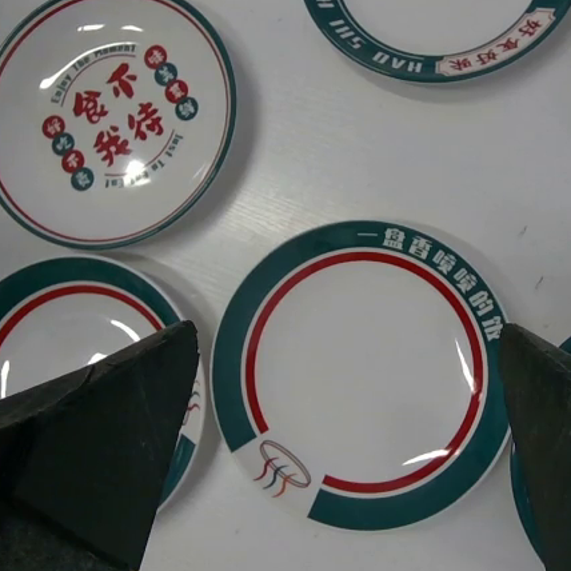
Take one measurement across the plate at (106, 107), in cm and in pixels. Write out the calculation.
True span: about 19.8 cm
Opposite edges: (8, 212), (203, 17)
Span in pixels = sqrt((203 - 8)^2 + (212 - 17)^2) = 276 px
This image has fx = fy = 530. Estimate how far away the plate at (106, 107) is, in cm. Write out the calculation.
Distance = focal length * true span / span in pixels = 530 * 19.8 / 276 = 38.0 cm
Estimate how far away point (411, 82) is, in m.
0.348
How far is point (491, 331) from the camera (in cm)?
33.3
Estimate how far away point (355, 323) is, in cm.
35.3
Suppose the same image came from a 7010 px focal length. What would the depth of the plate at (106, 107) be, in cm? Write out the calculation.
Distance = focal length * true span / span in pixels = 7010 * 19.8 / 276 = 502.9 cm
